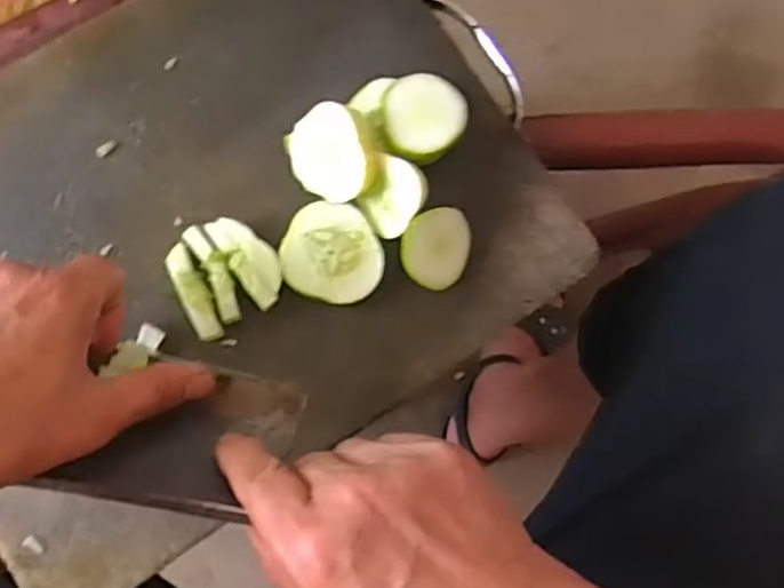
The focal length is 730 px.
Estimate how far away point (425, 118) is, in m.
0.388
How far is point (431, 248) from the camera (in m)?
0.395
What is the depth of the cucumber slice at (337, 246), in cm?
39.5
